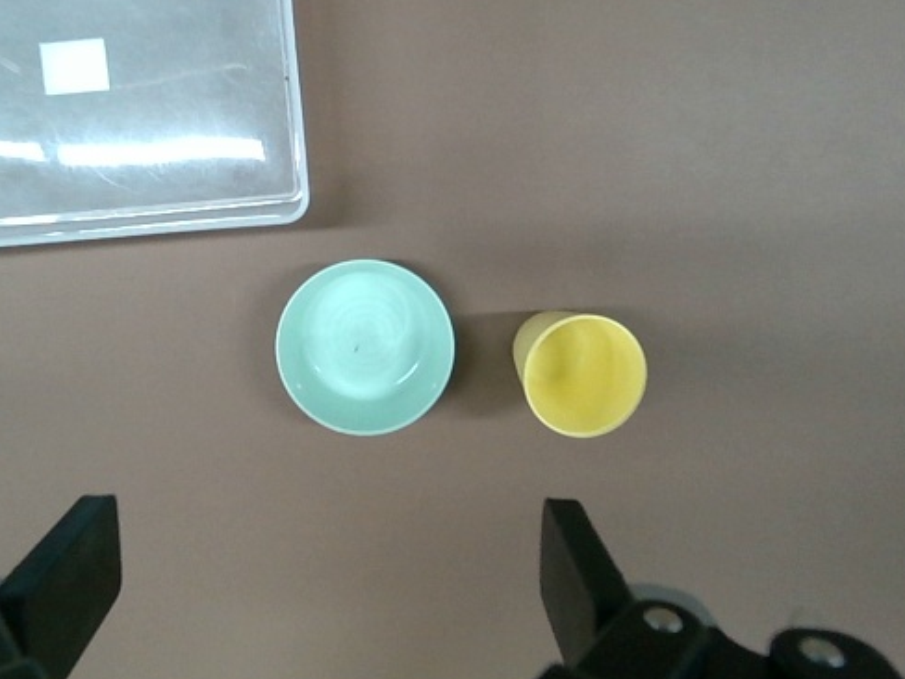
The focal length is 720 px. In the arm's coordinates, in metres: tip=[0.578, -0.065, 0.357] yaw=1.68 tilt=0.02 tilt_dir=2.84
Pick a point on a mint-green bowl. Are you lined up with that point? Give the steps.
Mint-green bowl: at (366, 340)
Spot straight below the gripper: (357, 322)
Gap right in the picture ≈ 0.007 m
Gap up in the picture ≈ -0.013 m
Picture right, in the arm's axes = (cos(yaw), sin(yaw)) = (cos(1.68), sin(1.68)) = (-0.109, 0.994)
Picture up, in the arm's axes = (-sin(yaw), cos(yaw)) = (-0.994, -0.109)
Move = gap right * picture right + gap up * picture up = 0.007 * (-0.109, 0.994) + (-0.013) * (-0.994, -0.109) = (0.012, 0.008) m
New position = tip + move = (0.578, -0.065) + (0.012, 0.008) = (0.590, -0.057) m
Length of the move = sqrt(0.012^2 + 0.008^2) = 0.014 m
Lined up (within 0.02 m)? 0.014 < 0.02, so yes
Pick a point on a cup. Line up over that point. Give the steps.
Cup: at (581, 364)
Spot straight below the gripper: (357, 322)
Gap right in the picture ≈ 0.161 m
Gap up in the picture ≈ -0.031 m
Picture right, in the arm's axes = (cos(yaw), sin(yaw)) = (cos(1.68), sin(1.68)) = (-0.109, 0.994)
Picture up, in the arm's axes = (-sin(yaw), cos(yaw)) = (-0.994, -0.109)
Move = gap right * picture right + gap up * picture up = 0.161 * (-0.109, 0.994) + (-0.031) * (-0.994, -0.109) = (0.013, 0.163) m
New position = tip + move = (0.578, -0.065) + (0.013, 0.163) = (0.591, 0.098) m
Length of the move = sqrt(0.013^2 + 0.163^2) = 0.164 m
Lined up to begin with (within 0.02 m)? 0.164 >= 0.02, so no
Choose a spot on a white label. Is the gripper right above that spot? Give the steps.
White label: at (75, 65)
Spot straight below the gripper: (357, 322)
Gap right in the picture ≈ -0.195 m
Gap up in the picture ≈ 0.185 m
Picture right, in the arm's axes = (cos(yaw), sin(yaw)) = (cos(1.68), sin(1.68)) = (-0.109, 0.994)
Picture up, in the arm's axes = (-sin(yaw), cos(yaw)) = (-0.994, -0.109)
Move = gap right * picture right + gap up * picture up = -0.195 * (-0.109, 0.994) + 0.185 * (-0.994, -0.109) = (-0.163, -0.214) m
New position = tip + move = (0.578, -0.065) + (-0.163, -0.214) = (0.415, -0.279) m
Length of the move = sqrt((-0.163)^2 + (-0.214)^2) = 0.269 m
Lined up (within 0.02 m)? 0.269 >= 0.02, so no
